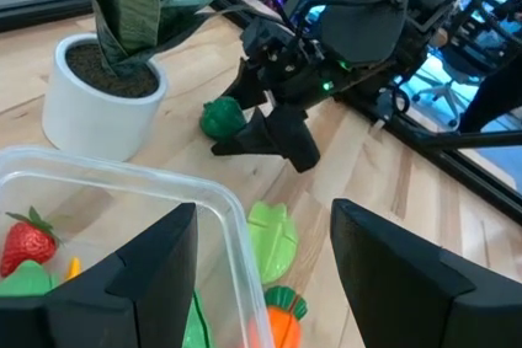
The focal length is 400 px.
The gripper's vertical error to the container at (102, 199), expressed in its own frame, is 71 millimetres down.
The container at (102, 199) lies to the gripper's left.
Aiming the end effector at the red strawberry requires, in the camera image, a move down.
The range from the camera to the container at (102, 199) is 274 millimetres.
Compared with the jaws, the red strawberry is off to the left.
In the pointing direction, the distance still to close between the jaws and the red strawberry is 112 millimetres.
